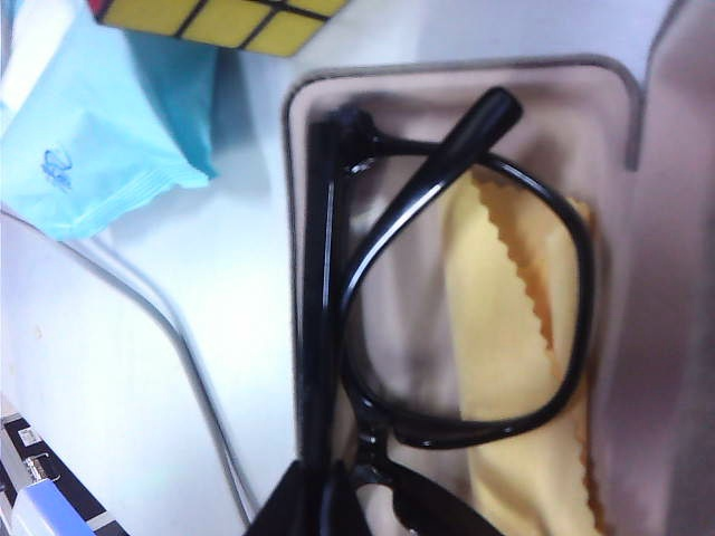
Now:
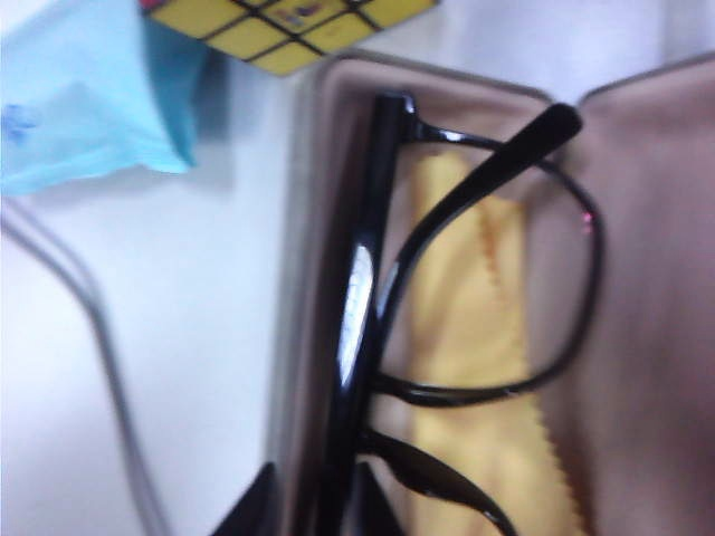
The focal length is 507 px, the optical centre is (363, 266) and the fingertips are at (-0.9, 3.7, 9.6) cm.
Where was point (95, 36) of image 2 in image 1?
[93, 62]
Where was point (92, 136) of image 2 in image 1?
[123, 165]
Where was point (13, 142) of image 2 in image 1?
[63, 185]
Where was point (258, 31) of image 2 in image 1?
[233, 10]
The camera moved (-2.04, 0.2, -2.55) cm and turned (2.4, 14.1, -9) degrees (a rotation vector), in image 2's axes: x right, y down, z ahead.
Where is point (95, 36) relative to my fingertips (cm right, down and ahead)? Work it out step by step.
Match in image 1: (93, 62)
Lens distortion: small
With the camera's turn undone = (93, 62) rotated by (-2.4, -14.1, 9) degrees = (-44, -3)
Parallax in x = -44 − 95 = -139 px
Pixels from centre = -44 − 363 = -407 px
Depth = (focal length × move right − pixels from centre × move ahead) ÷ parallax = (507 × (-2.04) − (-407) × (-2.55)) ÷ (-139) = (-1034.28 − 1037.85) ÷ (-139) = -2072.13 ÷ (-139) = 14.9 cm
Right of the camera = (x − centre x) × depth ÷ focal length = (95 − 363) × 14.9 ÷ 507 = -7.9 cm
Down from the camera = (y − centre y) × depth ÷ focal length = (36 − 266) × 14.9 ÷ 507 = -6.8 cm
From the fingertips = (right, down, depth) − fingertips = (-7.9, -6.8, 14.9) − (-0.9, 3.7, 9.6) = (-7.0, -10.5, 5.3) cm
Is that point where the fingertips would close? no
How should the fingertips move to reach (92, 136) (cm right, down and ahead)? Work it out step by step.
Match in image 1: (123, 165)
Lens distortion: small
With the camera's turn undone = (123, 165) rotated by (-2.4, -14.1, 9) degrees = (-28, 120)
Parallax in x = -28 − 92 = -120 px
Pixels from centre = -28 − 363 = -391 px
Depth = (focal length × move right − pixels from centre × move ahead) ÷ parallax = (507 × (-2.04) − (-391) × (-2.55)) ÷ (-120) = (-1034.28 − 997.05) ÷ (-120) = -2031.33 ÷ (-120) = 16.9 cm
Right of the camera = (x − centre x) × depth ÷ focal length = (92 − 363) × 16.9 ÷ 507 = -9.0 cm
Down from the camera = (y − centre y) × depth ÷ focal length = (136 − 266) × 16.9 ÷ 507 = -4.3 cm
From the fingertips = (right, down, depth) − fingertips = (-9.0, -4.3, 16.9) − (-0.9, 3.7, 9.6) = (-8.1, -8.0, 7.3) cm
Is that point where the fingertips would close? no
